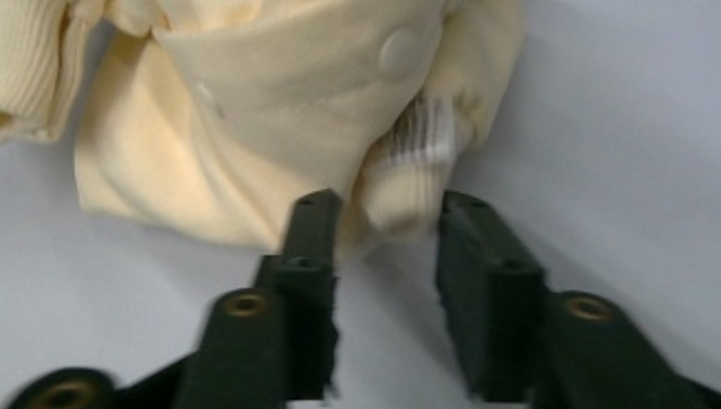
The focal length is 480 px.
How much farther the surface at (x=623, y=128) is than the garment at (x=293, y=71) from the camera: 0.056 m.
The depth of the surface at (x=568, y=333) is 0.064 m.
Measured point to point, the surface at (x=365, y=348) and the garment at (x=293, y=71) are 0.077 m apart.
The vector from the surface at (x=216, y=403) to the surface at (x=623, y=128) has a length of 0.138 m.
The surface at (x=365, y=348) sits 0.129 m from the camera.
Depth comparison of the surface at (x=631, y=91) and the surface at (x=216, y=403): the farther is the surface at (x=631, y=91).
